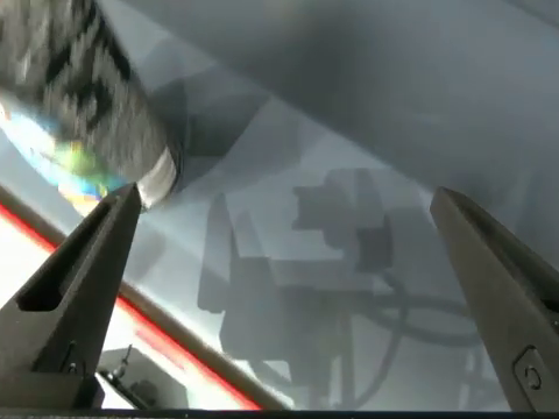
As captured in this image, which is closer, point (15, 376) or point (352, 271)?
point (15, 376)

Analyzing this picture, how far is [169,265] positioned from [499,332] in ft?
0.516

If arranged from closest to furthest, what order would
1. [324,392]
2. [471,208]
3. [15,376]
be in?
[15,376]
[471,208]
[324,392]

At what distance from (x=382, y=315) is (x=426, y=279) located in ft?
0.104

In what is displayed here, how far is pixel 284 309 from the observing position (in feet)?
0.650

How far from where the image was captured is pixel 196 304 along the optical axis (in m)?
0.197

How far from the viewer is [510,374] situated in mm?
88

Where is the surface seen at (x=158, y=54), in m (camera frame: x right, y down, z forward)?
(-0.078, -0.100, 0.239)

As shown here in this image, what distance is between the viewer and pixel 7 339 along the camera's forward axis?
2.63 inches

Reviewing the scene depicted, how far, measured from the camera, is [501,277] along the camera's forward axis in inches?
3.58

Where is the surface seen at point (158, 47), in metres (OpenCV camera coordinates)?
(-0.078, -0.105, 0.240)

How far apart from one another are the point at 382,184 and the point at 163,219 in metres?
0.126

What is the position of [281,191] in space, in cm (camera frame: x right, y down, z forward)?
(0.1, -1.0, 21.7)

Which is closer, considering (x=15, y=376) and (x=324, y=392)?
(x=15, y=376)

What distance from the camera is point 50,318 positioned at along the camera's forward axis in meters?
0.072

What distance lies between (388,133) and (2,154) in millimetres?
229

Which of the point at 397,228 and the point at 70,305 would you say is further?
the point at 397,228

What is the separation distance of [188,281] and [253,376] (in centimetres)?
5.9

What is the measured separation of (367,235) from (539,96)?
0.131 m

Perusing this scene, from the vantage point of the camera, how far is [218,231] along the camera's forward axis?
0.684ft

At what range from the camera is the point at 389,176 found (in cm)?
22.2

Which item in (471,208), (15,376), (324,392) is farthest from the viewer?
(324,392)

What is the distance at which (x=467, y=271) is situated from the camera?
0.106 metres
